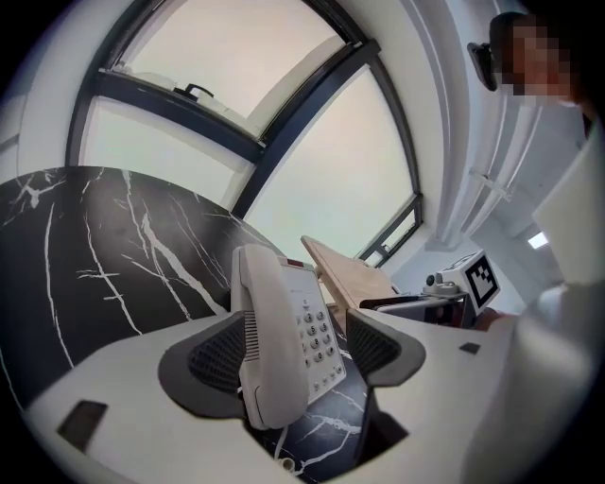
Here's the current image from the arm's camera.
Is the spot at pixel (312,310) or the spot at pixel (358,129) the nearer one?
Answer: The spot at pixel (312,310)
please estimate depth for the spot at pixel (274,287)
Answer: 144 millimeters
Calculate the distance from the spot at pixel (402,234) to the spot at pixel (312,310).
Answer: 2473 millimeters
